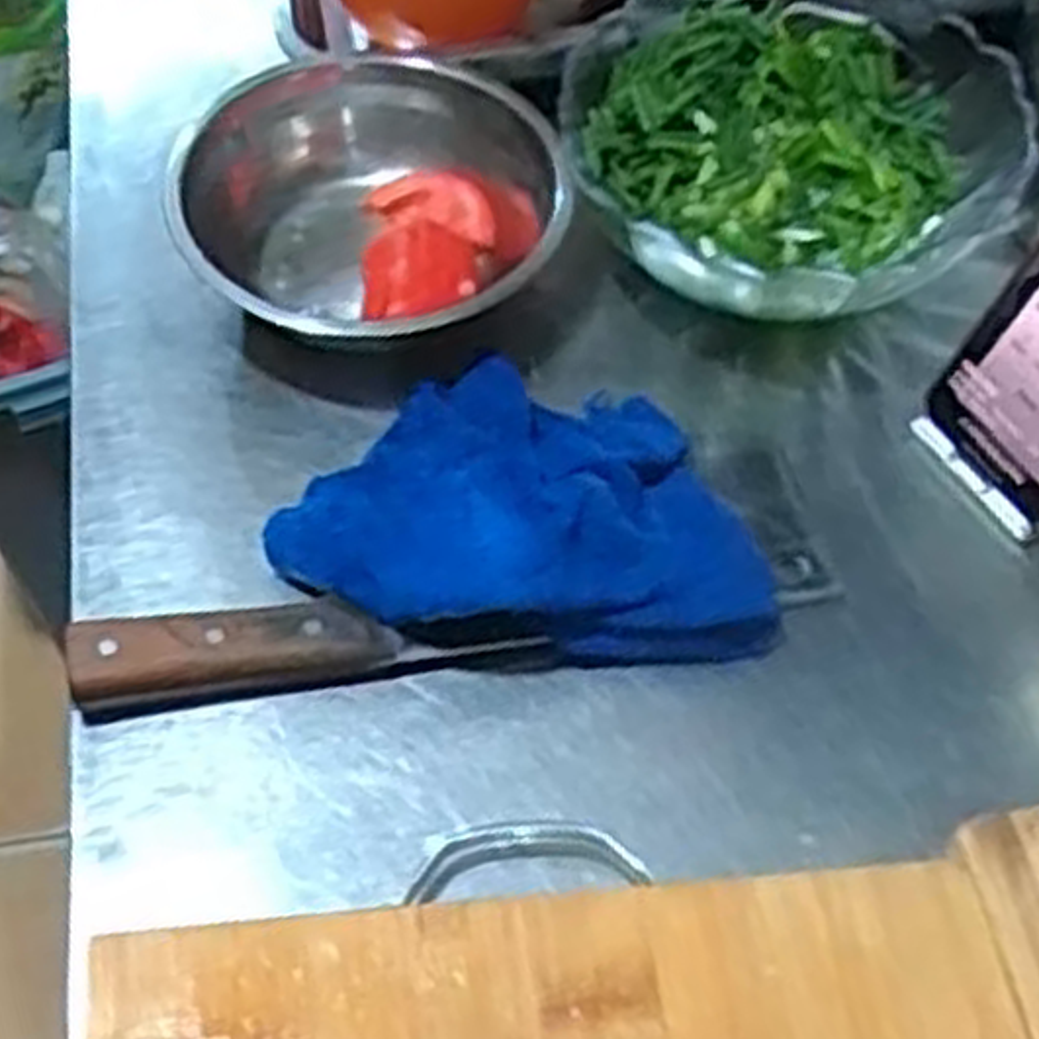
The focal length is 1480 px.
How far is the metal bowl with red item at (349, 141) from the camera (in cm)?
64.3
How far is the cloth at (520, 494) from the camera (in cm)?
57.4
